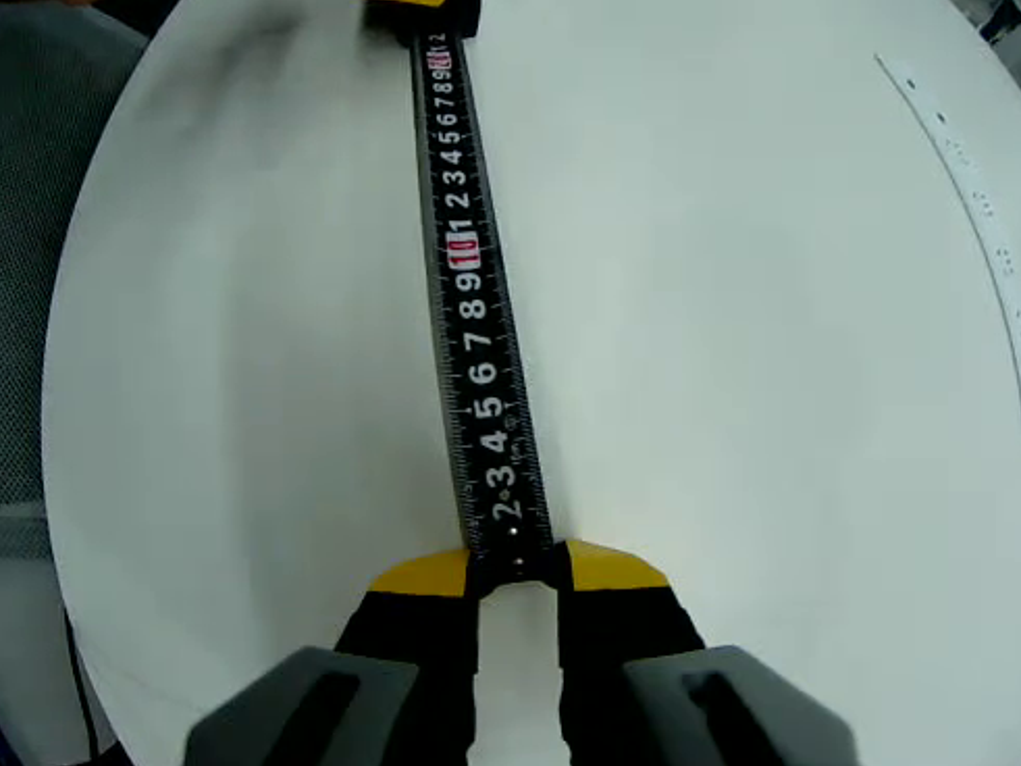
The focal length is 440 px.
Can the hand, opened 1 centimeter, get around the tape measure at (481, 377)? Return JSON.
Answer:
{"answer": false}
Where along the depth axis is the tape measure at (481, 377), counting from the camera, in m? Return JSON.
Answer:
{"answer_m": 0.12}
